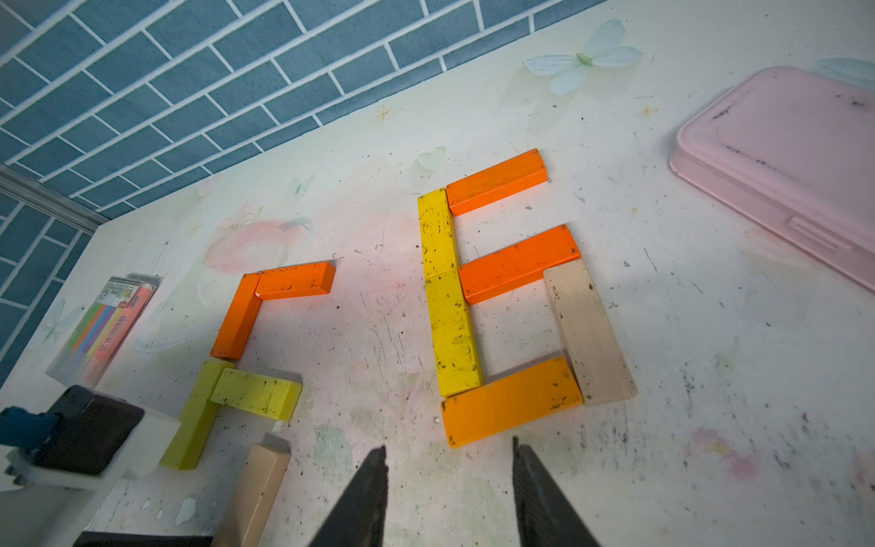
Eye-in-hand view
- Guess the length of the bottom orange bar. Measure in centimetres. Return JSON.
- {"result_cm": 8.7}
